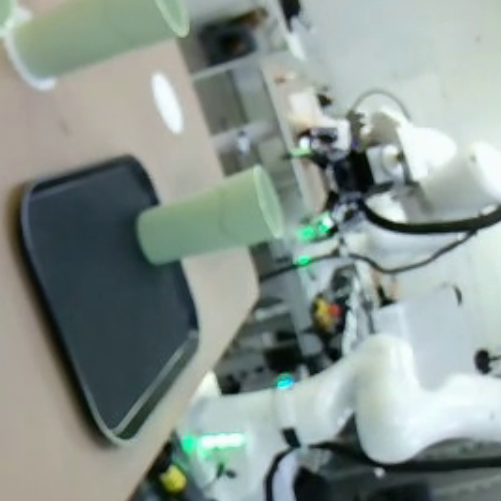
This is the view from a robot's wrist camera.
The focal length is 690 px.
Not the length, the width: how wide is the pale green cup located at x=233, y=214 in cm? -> 6.9 cm
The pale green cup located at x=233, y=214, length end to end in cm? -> 17.0 cm
